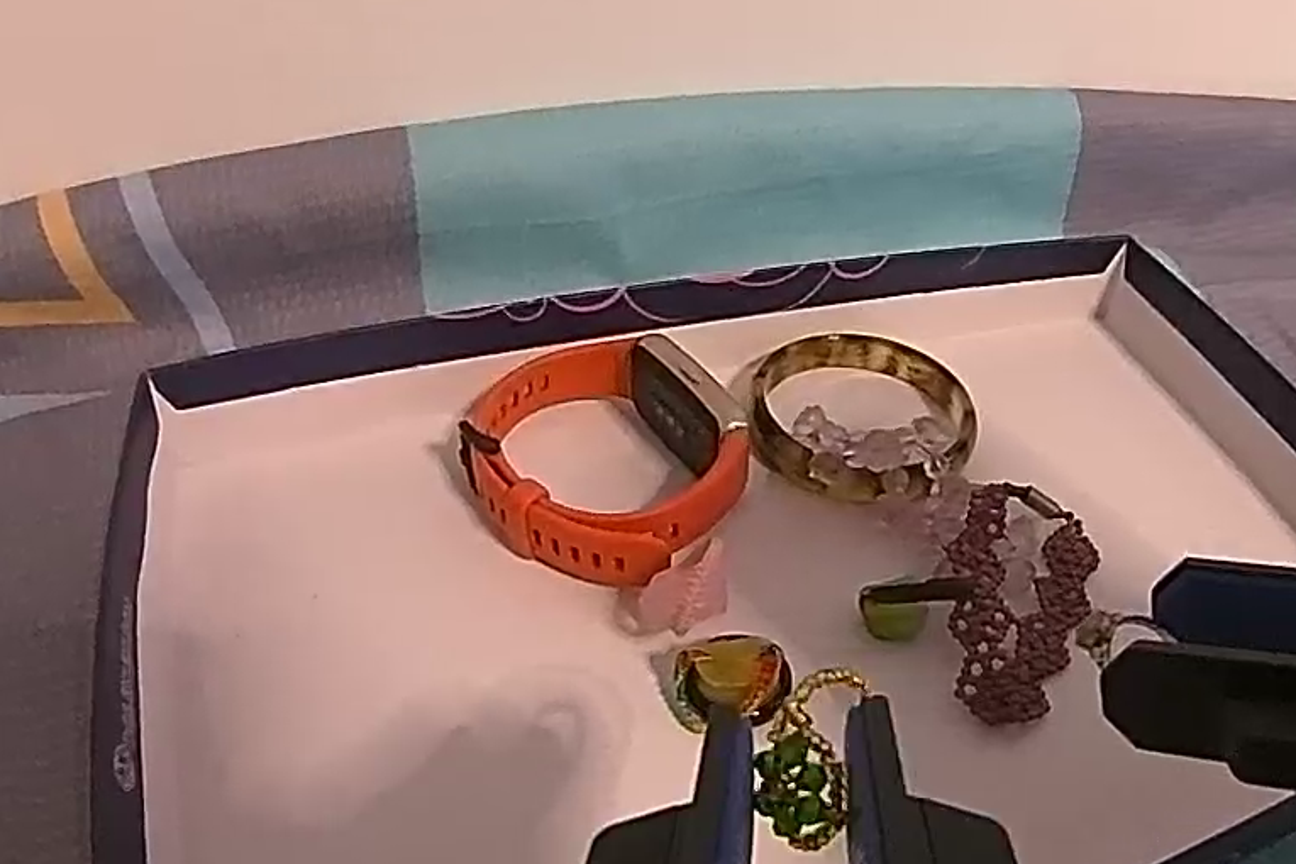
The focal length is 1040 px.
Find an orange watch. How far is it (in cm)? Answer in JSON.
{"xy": [673, 395], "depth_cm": 25.3}
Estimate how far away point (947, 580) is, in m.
0.226
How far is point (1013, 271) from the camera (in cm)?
31.5
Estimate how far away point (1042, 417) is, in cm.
29.5
